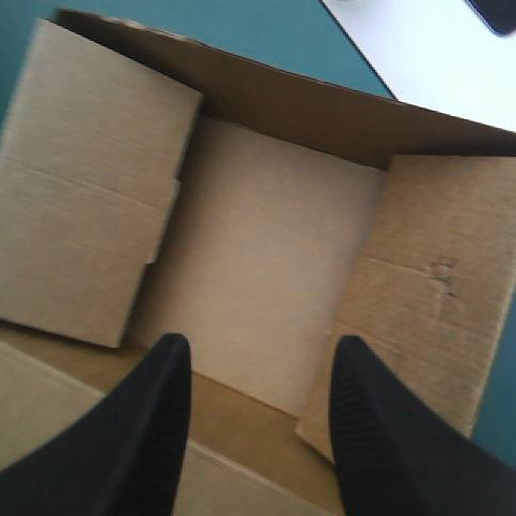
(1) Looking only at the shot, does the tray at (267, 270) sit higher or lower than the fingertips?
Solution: Higher.
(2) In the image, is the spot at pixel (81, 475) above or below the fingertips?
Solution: Below.
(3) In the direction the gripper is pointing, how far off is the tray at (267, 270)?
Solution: 246 mm.
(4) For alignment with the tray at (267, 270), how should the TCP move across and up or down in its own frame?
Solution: 7 mm to the right, then 88 mm down.
